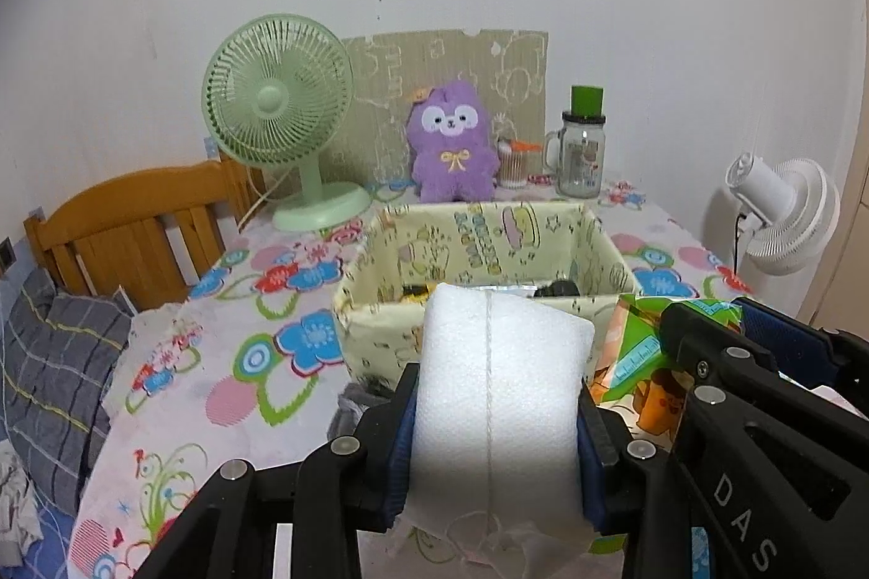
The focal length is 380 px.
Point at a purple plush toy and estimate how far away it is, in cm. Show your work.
Pixel: (456, 165)
Opposite edges: (413, 148), (489, 138)
Size in pixels = sqrt((489 - 413)^2 + (148 - 138)^2) = 77 px
Real size: about 12.3 cm
Depth = focal length * real size / size in pixels = 380 * 12.3 / 77 = 60.7 cm
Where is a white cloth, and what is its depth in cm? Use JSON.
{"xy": [494, 462], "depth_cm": 8.2}
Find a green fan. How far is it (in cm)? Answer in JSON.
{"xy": [276, 86], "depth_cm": 37.1}
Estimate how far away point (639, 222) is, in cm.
54.0
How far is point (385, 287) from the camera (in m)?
0.315
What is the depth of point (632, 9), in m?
0.567
